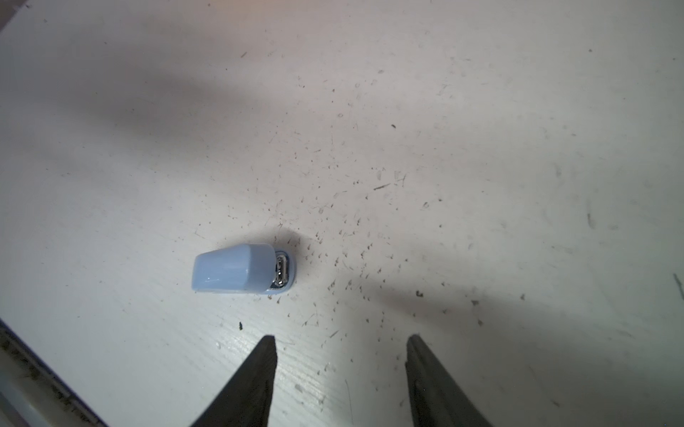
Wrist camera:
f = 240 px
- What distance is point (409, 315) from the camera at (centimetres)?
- 14 centimetres.
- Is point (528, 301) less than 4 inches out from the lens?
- No.
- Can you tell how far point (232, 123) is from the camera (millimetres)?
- 211 millimetres.
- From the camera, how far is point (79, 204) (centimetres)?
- 22 centimetres.
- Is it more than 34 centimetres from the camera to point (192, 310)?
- No.
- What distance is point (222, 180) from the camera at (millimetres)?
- 195 millimetres.
